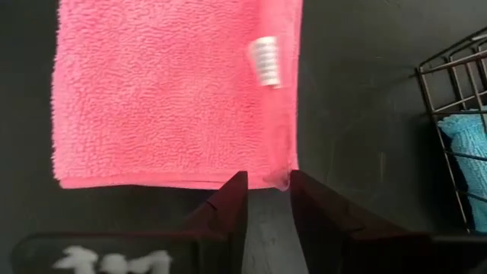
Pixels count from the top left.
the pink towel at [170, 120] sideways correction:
Left by 53 millimeters
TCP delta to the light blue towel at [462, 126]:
Right by 129 millimeters; up by 8 millimeters; forward by 53 millimeters
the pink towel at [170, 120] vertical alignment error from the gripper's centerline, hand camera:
Up by 16 millimeters
